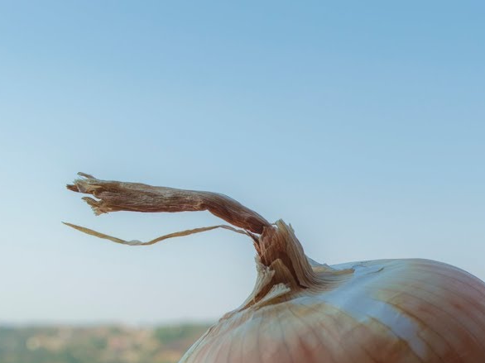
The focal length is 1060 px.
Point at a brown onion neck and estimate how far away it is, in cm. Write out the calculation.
Location: (266, 234)
Endpoints: (79, 173), (331, 281)
Apparent span = sqrt((331 - 79)^2 + (281 - 173)^2) = 274 px
True span ≈ 7.3 cm
Depth = focal length * true span / apparent span = 1060 * 7.3 / 274 = 28.2 cm
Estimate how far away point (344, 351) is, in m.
0.247
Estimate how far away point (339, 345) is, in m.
0.248
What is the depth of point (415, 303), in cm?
25.9
